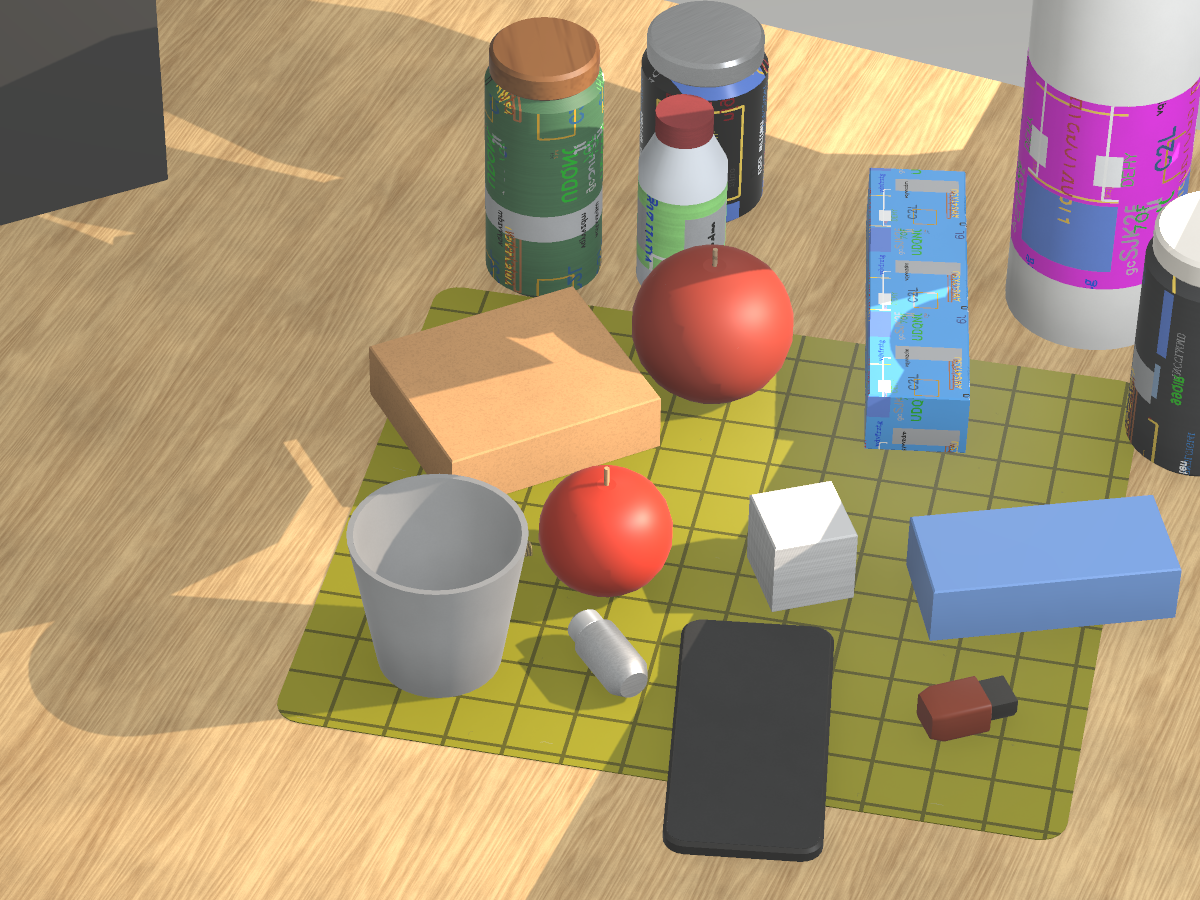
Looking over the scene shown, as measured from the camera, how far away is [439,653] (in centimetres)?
194.9

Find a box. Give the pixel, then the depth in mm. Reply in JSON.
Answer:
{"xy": [916, 311], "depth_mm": 2143}

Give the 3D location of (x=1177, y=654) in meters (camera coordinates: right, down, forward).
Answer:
(0.275, 0.097, 2.005)

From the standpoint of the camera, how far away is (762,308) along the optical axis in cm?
209.8

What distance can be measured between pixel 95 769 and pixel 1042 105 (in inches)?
22.78

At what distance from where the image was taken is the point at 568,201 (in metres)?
2.160

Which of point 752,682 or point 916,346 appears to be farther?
point 916,346

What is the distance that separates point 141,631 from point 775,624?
0.992 feet

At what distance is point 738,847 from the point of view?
1.894 meters

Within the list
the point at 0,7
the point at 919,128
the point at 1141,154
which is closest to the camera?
the point at 0,7

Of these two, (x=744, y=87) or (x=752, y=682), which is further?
(x=744, y=87)

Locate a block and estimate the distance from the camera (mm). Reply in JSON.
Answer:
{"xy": [1042, 567], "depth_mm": 2002}

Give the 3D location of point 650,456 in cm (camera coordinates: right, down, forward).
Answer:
(2.5, 0.3, 210.9)

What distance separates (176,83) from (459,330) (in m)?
0.308

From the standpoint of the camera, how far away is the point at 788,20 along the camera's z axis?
140.61 inches

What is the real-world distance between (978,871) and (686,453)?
31.4 cm

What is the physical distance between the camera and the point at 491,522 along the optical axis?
1.979 m

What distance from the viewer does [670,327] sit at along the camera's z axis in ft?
6.875

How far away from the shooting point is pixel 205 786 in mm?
1930
